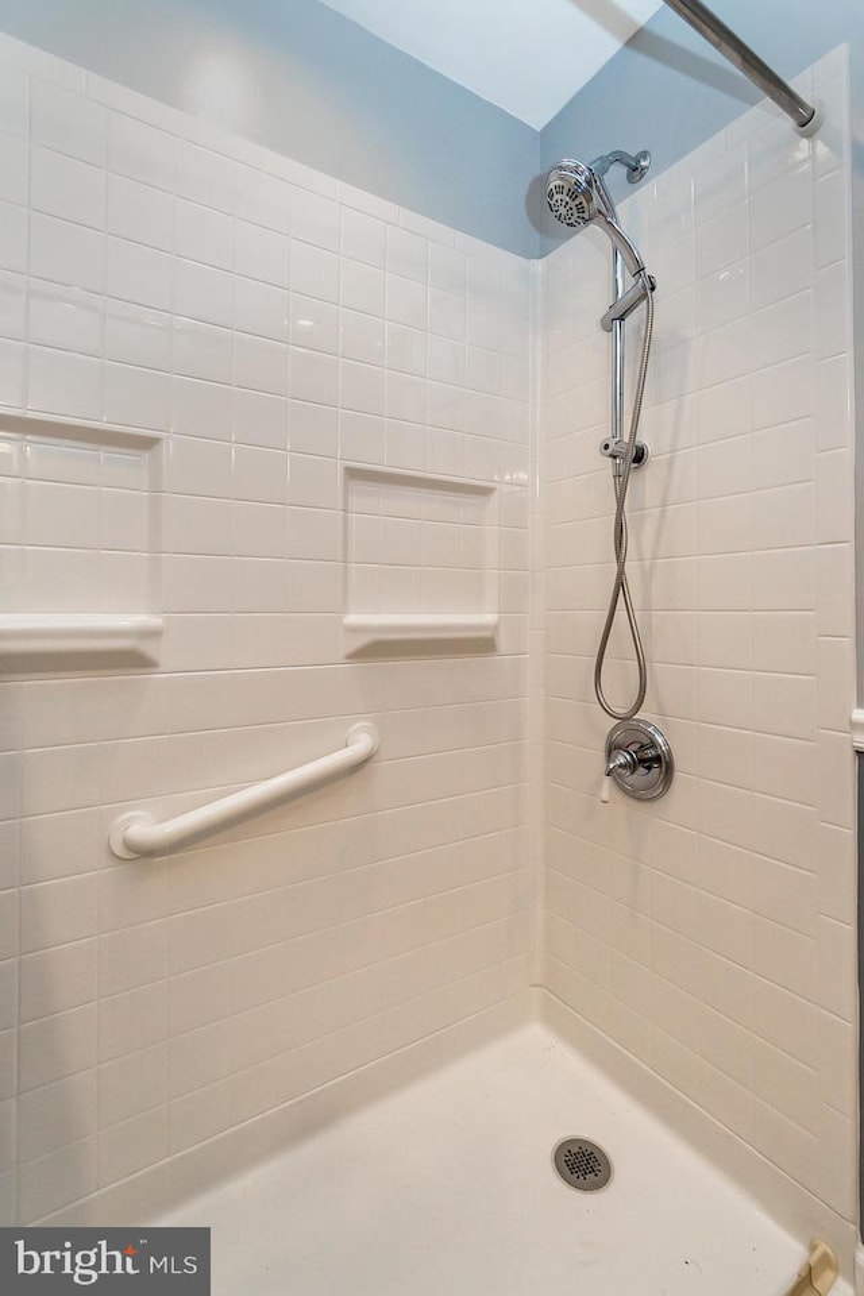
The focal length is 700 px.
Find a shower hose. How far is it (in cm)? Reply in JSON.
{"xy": [618, 537], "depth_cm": 117.2}
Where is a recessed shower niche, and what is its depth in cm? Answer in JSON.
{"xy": [419, 558], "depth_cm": 123.4}
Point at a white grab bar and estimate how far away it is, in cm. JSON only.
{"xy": [235, 805], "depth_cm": 102.0}
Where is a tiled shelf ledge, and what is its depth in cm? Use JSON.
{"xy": [417, 628], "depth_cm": 121.1}
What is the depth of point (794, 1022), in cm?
99.7
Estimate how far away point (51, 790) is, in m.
0.949
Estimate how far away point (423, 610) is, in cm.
124.2
